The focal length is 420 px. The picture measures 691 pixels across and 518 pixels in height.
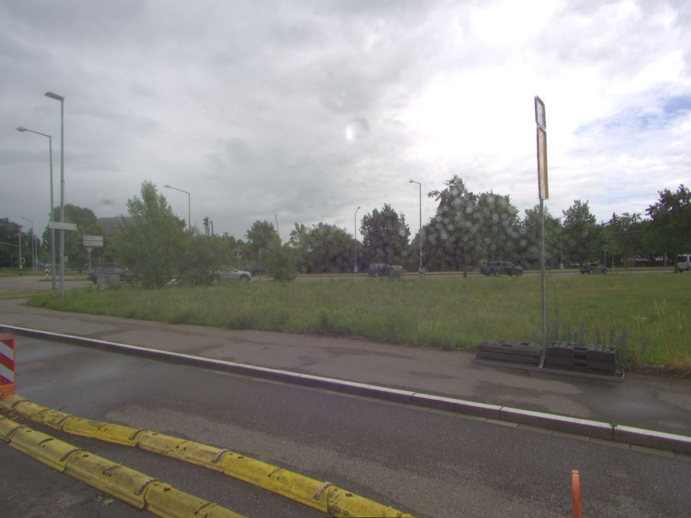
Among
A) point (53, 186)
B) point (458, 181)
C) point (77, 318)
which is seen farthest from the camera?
point (458, 181)

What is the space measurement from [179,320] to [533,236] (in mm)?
74555

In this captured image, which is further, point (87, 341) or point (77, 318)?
point (77, 318)

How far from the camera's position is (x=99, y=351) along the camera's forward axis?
8.18 meters

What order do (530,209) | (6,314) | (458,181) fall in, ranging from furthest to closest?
1. (530,209)
2. (458,181)
3. (6,314)

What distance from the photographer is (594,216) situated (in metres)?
76.4

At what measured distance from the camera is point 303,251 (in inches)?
2796

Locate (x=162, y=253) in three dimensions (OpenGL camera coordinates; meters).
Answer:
(-10.15, 0.29, -24.15)

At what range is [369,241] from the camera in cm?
7054

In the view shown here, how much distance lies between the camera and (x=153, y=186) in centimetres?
2555

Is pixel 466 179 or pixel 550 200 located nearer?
pixel 550 200

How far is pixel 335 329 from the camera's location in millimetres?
8469

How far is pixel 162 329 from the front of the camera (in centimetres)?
1002

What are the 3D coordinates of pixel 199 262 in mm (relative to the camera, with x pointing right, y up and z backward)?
(-8821, -229, -26278)

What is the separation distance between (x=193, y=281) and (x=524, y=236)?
65.5m

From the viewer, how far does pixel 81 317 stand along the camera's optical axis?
12565 mm

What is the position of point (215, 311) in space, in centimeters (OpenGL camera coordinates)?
(-341, -132, -1137)

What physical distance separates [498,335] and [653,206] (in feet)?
192

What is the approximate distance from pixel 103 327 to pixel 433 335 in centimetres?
791

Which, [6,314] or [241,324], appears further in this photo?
[6,314]

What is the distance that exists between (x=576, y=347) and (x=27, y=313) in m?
15.5

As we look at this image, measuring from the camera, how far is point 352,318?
923 centimetres

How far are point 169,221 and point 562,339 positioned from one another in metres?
23.8
